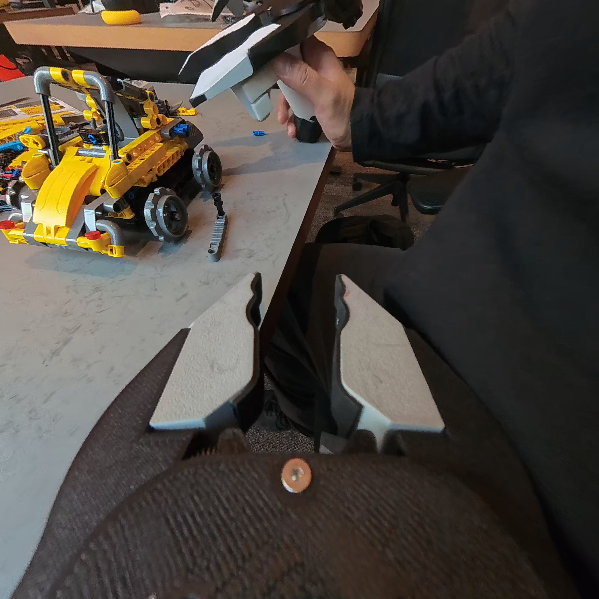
The estimated depth of the surface at (568,4) from the camera is 4.3in.
The range from the camera to the surface at (501,342) is 4.2in.
Looking at the surface at (22,404) and the surface at (547,377), the camera sits closer to the surface at (547,377).
From the surface at (541,22) to the surface at (568,4) it is 0.5in.
In camera coordinates, the surface at (592,61) has a depth of 4.0in.
